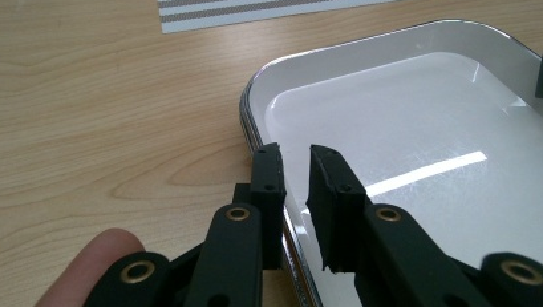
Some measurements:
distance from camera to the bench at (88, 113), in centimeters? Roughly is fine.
17 cm
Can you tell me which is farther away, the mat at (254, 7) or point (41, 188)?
the mat at (254, 7)
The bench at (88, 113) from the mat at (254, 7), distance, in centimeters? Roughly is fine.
16 cm
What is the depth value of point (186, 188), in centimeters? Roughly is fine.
14 cm
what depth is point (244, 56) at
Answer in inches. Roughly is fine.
8 in
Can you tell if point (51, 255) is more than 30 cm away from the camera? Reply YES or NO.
NO
